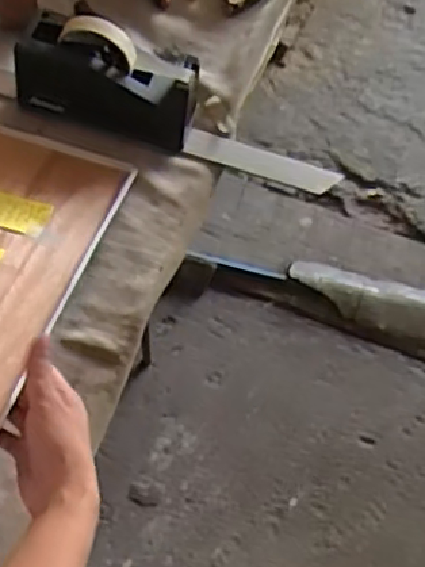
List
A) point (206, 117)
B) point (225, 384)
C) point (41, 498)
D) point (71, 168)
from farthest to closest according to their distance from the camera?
point (225, 384) → point (206, 117) → point (71, 168) → point (41, 498)

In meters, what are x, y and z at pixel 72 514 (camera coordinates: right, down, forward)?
(-0.099, 0.162, 0.551)

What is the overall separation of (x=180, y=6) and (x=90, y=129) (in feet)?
0.82

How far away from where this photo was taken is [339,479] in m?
1.54

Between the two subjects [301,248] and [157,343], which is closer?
[157,343]

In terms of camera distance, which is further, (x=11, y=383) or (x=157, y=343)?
(x=157, y=343)

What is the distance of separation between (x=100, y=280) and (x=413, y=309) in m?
1.06

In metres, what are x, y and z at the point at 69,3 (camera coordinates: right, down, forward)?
(-0.189, -0.370, 1.028)

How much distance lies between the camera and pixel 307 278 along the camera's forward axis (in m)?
1.73

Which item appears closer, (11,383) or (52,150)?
(11,383)

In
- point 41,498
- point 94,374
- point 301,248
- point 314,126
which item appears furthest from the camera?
point 314,126

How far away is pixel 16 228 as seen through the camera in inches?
30.61

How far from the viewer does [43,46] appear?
2.781 ft

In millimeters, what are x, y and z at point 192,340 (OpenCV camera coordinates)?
(-42, 117, 1629)

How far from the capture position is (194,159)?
90.6 cm

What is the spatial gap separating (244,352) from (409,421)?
351 mm

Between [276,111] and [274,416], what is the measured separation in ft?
2.79

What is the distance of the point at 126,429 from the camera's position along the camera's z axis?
1528mm

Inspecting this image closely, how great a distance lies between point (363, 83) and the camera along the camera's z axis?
204.7 centimetres

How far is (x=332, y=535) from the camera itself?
4.854 ft

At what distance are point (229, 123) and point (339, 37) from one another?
1.29 m

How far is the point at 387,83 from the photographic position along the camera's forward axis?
6.718 feet

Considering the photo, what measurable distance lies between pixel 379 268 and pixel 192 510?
707mm
